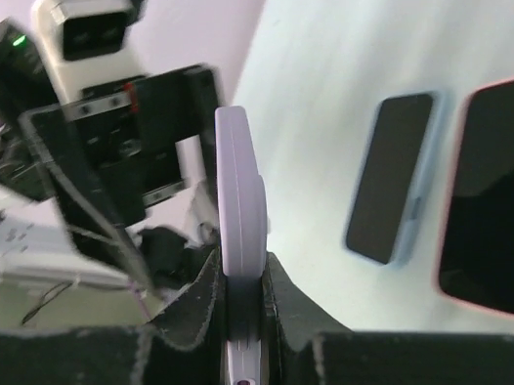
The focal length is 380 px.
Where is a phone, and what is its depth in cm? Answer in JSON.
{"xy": [495, 266], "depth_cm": 22.9}
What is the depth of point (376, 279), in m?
0.331
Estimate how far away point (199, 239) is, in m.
0.808
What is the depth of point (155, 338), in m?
0.040
